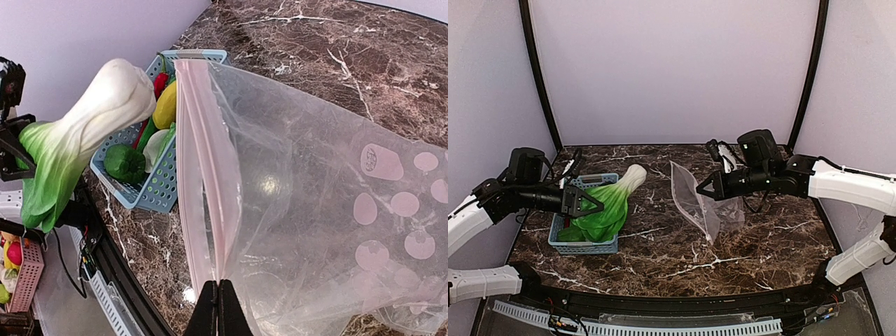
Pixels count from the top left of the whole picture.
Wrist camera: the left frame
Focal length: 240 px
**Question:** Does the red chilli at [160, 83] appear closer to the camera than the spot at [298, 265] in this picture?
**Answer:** no

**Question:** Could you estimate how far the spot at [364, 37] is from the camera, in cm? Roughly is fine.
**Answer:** 33 centimeters

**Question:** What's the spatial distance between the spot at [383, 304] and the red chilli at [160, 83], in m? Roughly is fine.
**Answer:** 0.54 meters

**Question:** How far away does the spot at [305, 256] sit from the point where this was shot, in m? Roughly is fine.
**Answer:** 0.27 meters

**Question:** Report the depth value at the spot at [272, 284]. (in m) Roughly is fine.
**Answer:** 0.28 meters

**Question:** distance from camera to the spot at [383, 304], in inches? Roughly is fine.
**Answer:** 8 inches

